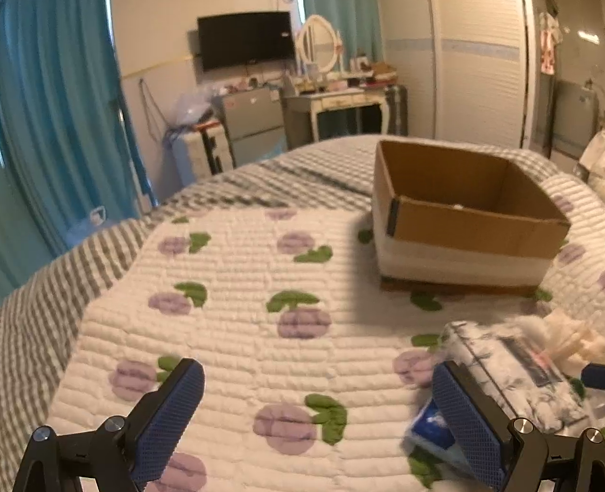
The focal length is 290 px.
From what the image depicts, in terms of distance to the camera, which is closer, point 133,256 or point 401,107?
point 133,256

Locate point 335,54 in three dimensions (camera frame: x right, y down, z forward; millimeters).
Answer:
(256, -1623, 2082)

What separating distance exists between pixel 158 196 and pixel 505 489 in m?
2.19

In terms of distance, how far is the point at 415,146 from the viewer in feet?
1.24

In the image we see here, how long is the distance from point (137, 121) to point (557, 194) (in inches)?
82.96

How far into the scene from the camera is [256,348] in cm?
24.6

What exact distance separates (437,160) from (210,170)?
1516 millimetres

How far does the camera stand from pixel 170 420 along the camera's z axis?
7.5 centimetres

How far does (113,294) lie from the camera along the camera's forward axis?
10.49 inches

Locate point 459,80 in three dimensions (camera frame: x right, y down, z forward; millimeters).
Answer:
(1216, -1373, 1842)

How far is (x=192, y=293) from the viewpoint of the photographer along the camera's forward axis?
0.29 m

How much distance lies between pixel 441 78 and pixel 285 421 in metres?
2.62

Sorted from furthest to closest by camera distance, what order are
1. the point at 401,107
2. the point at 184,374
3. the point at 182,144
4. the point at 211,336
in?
the point at 401,107 > the point at 182,144 > the point at 211,336 > the point at 184,374

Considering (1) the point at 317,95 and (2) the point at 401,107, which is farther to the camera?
(2) the point at 401,107

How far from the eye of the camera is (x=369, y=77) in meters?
2.06

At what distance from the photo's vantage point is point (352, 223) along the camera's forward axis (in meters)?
0.41

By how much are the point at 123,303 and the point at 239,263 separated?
0.461 feet

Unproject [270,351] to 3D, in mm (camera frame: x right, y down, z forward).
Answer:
(-29, 92, 244)

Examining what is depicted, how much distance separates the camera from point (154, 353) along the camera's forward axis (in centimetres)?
21.6

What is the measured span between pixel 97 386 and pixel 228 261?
0.20 meters

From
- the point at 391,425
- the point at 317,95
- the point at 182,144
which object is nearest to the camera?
the point at 391,425

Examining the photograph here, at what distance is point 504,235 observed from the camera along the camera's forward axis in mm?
236

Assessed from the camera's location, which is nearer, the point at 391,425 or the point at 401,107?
the point at 391,425
